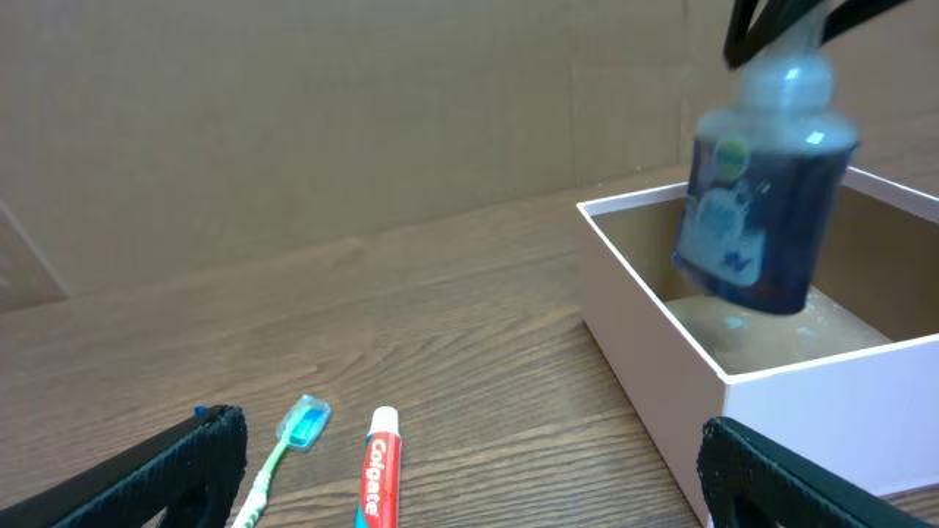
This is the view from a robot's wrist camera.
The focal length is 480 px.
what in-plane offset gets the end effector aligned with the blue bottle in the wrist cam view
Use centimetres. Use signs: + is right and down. (+14, -3)
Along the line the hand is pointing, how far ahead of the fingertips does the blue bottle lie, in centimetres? 15
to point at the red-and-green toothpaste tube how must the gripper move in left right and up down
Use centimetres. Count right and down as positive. (-5, +15)
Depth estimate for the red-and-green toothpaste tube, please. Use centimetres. 27
